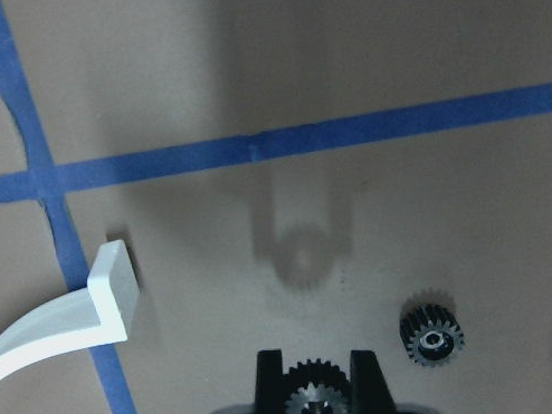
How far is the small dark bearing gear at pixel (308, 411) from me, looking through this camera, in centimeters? Around 16.5 cm.
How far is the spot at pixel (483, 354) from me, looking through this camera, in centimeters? Around 20.7 cm.
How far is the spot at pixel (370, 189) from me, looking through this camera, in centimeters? Around 18.0 cm.
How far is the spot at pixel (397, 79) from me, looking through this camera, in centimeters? Around 16.7 cm.
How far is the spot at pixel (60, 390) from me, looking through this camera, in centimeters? Around 20.9 cm.
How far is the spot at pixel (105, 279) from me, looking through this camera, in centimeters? Around 16.2 cm.
